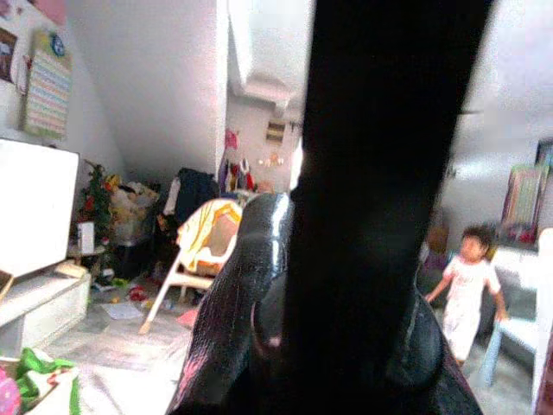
* **lens-to-surface at (331, 225) distance:** 5.5 cm
* **sensor-to-surface at (379, 116) distance:** 5.1 cm
* **the surface at (330, 76) range from camera:** 5.1 cm
* **depth of the surface at (440, 334):** 6.0 cm
* **range to the surface at (390, 25):** 4.8 cm
* **the surface at (391, 159) distance from viewpoint:** 5.3 cm
* **the surface at (77, 392) depth value:** 106.0 cm
